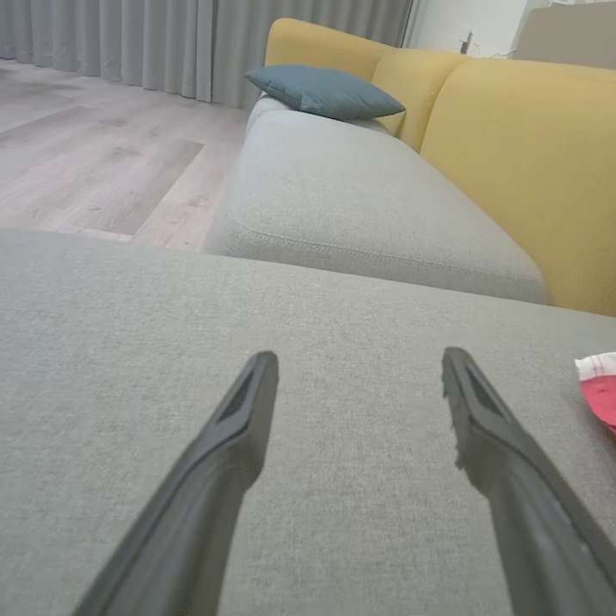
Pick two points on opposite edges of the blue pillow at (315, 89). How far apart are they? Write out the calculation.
Real span: about 64.8 cm
Edges: (246, 73), (404, 110)
Apparent span = sqrt((404 - 246)^2 + (110 - 73)^2) = 162 px
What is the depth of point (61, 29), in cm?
285.0
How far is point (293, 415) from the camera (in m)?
0.24
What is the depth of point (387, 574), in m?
0.18
